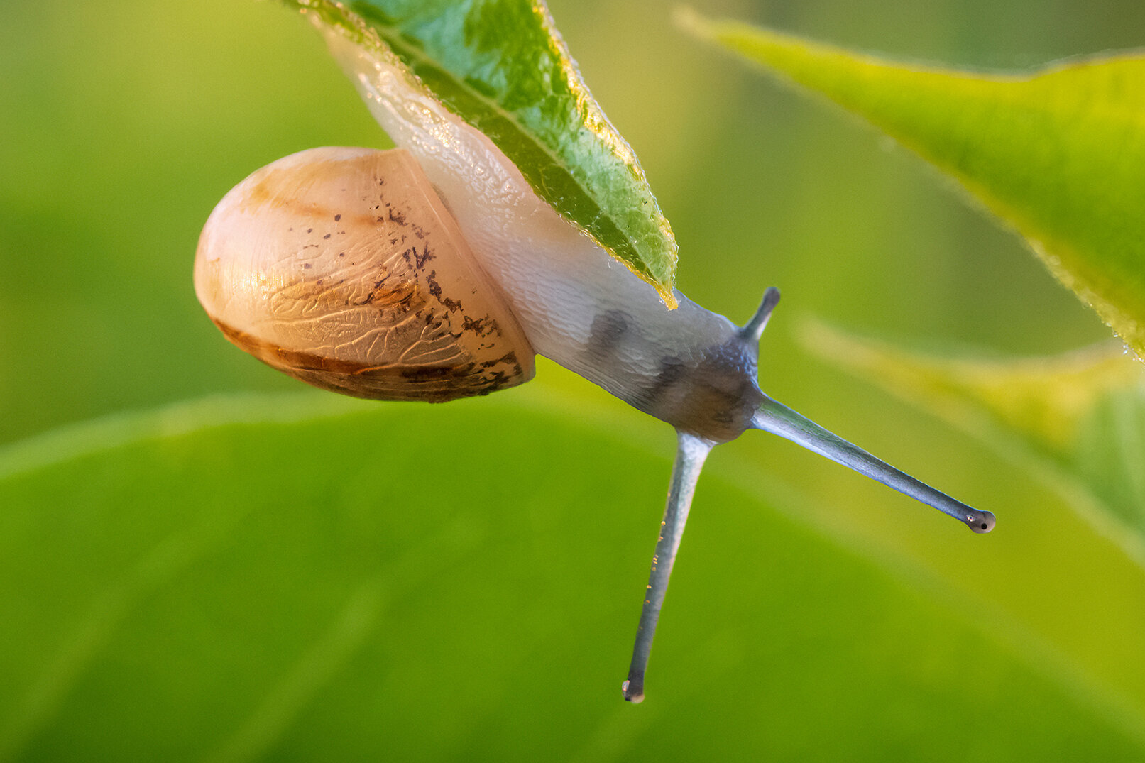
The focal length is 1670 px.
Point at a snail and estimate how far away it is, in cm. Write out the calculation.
Position in the image: (483, 300)
Endpoints: (241, 182), (988, 529)
Apparent span = √((988 − 241)² + (529 − 182)²) = 824 px
True span ≈ 2.9 cm
Depth = focal length × true span ÷ apparent span = 1670 × 2.9 ÷ 824 = 5.9 cm
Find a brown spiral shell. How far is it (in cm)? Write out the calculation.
Position in the image: (358, 282)
Endpoints: (214, 211), (533, 370)
Apparent span = √((533 − 214)² + (370 − 211)²) = 356 px
True span ≈ 1.2 cm
Depth = focal length × true span ÷ apparent span = 1670 × 1.2 ÷ 356 = 5.6 cm
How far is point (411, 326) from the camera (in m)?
0.057
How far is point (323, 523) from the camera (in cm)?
6.8
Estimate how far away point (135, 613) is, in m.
0.068
